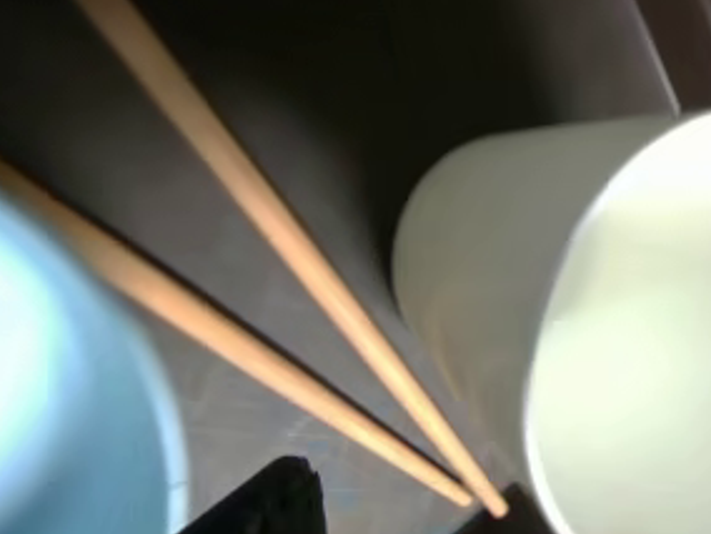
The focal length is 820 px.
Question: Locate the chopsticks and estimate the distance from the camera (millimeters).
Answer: <221, 159>, 172 millimetres

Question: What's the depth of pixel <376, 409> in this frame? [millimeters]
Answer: From the lens, pixel <376, 409> is about 196 millimetres away.

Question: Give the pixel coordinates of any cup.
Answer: <692, 349>

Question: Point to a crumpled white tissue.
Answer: I can't spot any crumpled white tissue.

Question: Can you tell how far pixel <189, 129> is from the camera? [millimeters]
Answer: The depth of pixel <189, 129> is 169 millimetres.

